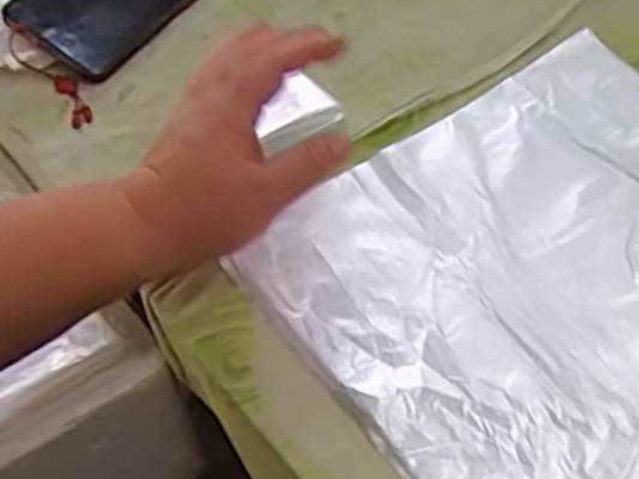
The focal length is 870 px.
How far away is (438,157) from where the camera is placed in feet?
1.825

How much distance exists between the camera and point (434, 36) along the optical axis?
0.640m

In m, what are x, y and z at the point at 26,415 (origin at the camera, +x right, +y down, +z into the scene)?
(-0.162, 0.101, 0.540)

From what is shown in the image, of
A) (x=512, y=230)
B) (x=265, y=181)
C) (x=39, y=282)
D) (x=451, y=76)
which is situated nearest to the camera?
(x=39, y=282)

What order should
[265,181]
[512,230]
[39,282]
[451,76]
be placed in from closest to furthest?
[39,282]
[265,181]
[512,230]
[451,76]

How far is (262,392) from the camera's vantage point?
47.3 cm

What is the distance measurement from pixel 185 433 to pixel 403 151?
244 millimetres

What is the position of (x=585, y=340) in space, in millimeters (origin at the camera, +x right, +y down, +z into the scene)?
(144, 55, 457)

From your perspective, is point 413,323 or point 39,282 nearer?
point 39,282

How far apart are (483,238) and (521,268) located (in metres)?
0.032

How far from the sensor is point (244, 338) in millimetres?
498

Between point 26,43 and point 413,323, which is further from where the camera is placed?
point 26,43

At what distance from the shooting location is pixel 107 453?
579mm

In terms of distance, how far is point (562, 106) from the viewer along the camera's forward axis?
57.5cm

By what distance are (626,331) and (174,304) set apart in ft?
0.833

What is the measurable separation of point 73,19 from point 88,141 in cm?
9.9

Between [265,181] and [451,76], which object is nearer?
[265,181]

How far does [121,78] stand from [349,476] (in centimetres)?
35.2

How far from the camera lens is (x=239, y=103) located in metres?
0.479

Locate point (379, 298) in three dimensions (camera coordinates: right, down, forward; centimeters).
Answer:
(3.5, 3.3, 49.4)

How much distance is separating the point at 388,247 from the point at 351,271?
1.06 inches

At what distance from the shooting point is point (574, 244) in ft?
1.642

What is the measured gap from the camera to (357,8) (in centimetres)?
68.1
